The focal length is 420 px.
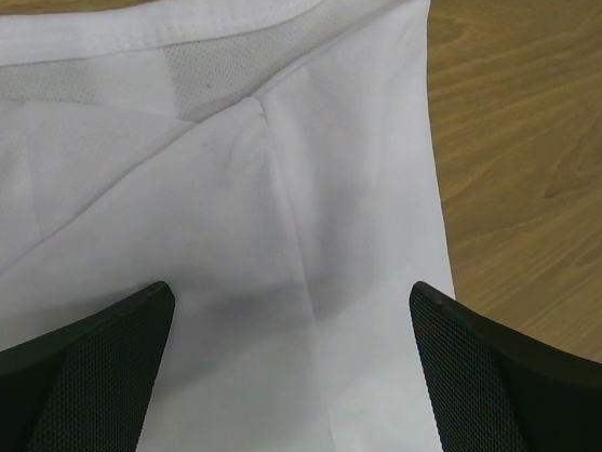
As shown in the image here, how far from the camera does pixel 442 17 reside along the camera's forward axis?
207 millimetres

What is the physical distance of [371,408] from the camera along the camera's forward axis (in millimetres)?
205

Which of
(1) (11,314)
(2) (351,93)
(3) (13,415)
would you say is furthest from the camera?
(2) (351,93)

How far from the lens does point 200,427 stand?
0.536 ft

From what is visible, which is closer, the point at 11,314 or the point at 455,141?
the point at 11,314

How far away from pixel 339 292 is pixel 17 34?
0.147m

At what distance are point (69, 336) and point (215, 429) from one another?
3.72 inches

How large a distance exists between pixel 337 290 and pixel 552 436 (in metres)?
0.129

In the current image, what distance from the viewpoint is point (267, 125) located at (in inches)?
6.45

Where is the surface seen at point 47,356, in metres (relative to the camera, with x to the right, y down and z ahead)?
(-0.049, 0.025, 0.081)

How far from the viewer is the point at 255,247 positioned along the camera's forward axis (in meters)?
0.166

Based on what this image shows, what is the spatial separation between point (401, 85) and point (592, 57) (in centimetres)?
17.0

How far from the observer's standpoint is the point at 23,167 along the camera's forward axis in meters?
0.129

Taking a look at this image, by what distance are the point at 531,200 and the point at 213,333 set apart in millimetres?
204

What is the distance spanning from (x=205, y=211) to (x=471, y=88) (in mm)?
156

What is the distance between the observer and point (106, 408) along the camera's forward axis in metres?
0.100

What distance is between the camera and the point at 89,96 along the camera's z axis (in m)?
0.136

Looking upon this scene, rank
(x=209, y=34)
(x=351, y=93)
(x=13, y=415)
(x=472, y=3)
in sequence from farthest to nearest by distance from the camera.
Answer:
1. (x=472, y=3)
2. (x=351, y=93)
3. (x=209, y=34)
4. (x=13, y=415)

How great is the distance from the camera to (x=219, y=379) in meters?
0.166

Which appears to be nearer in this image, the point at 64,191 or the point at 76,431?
the point at 76,431

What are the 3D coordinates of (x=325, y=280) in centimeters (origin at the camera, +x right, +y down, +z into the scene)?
(1.1, 2.4, 18.5)

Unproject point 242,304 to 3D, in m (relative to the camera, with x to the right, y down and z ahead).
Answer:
(-0.023, 0.031, 0.167)

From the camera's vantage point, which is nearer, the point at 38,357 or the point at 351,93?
the point at 38,357
